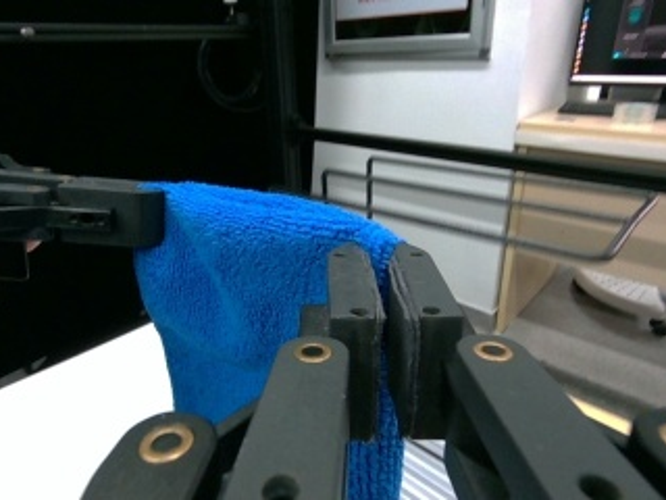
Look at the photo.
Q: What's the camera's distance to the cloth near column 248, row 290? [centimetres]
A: about 14.9cm
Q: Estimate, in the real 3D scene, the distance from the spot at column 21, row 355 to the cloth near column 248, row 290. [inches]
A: about 61.7in
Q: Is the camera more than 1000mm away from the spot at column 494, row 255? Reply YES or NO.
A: YES
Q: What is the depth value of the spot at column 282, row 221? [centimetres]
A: about 13.3cm
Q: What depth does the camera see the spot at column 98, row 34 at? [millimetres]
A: about 1137mm
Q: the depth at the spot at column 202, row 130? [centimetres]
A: about 151.6cm
